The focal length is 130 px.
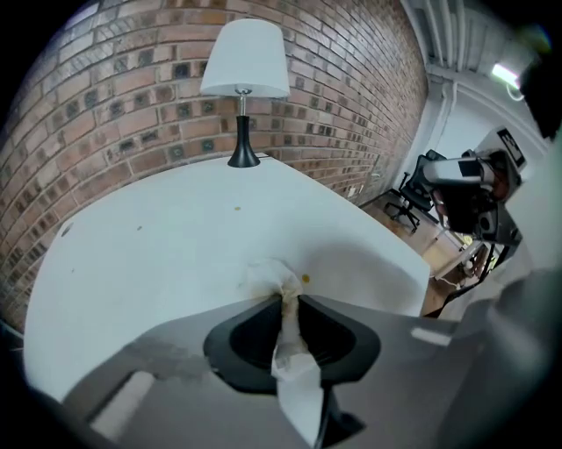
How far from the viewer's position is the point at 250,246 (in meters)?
0.158

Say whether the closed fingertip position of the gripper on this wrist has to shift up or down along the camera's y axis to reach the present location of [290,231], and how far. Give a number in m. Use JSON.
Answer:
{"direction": "up", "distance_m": 0.049}

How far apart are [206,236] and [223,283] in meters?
0.073

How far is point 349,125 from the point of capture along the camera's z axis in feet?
2.089

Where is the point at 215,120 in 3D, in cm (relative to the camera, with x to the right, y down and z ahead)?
(-21.5, -33.5, 31.5)

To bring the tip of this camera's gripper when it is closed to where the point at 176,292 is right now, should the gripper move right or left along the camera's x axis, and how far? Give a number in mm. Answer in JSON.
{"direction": "left", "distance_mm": 118}

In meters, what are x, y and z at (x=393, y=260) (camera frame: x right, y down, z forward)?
(0.162, 0.047, 0.164)

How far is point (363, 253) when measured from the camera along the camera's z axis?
169 millimetres

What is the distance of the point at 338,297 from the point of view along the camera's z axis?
122mm

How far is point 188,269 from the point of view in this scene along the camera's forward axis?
12.4 cm

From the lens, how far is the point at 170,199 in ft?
0.691

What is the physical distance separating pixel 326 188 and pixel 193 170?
1.183ft

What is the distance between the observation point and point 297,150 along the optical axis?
0.566 m

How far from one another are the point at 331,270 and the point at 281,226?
0.089m

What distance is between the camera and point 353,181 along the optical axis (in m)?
1.078

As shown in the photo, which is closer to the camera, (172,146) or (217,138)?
(172,146)

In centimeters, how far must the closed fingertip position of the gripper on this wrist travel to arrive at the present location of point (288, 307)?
1.6

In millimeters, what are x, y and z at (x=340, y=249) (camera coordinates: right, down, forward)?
(74, 28, 169)

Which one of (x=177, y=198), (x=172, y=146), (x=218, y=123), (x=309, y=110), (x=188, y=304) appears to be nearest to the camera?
(x=188, y=304)

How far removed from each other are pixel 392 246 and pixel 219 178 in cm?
37.8

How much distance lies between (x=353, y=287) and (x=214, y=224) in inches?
7.69

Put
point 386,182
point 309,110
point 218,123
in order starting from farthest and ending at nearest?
1. point 386,182
2. point 309,110
3. point 218,123

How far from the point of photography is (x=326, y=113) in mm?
506

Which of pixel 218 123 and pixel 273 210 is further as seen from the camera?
pixel 218 123

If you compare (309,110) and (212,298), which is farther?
(309,110)

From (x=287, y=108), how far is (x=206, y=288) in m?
0.609

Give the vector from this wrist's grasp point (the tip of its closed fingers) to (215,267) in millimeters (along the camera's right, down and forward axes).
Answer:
(-84, -12, 23)
